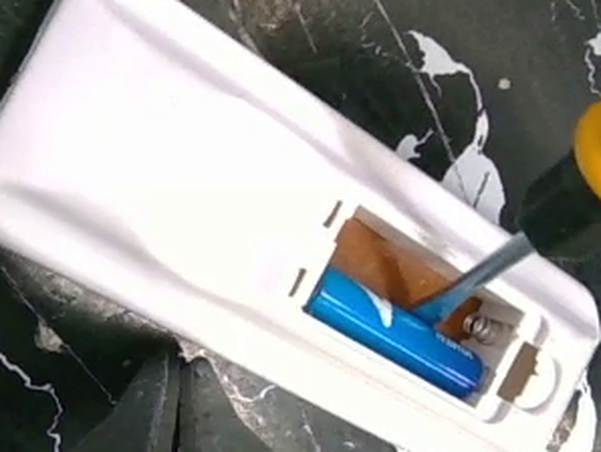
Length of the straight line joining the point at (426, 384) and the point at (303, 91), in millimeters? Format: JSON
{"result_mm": 60}
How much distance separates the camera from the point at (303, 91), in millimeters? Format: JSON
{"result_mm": 144}
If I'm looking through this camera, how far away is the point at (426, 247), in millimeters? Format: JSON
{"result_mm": 151}
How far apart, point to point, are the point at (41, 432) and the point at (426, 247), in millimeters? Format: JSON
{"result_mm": 80}
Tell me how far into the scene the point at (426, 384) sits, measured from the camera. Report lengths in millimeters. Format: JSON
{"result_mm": 153}
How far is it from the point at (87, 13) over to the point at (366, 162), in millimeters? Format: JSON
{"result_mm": 56}
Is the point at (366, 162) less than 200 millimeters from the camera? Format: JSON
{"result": true}
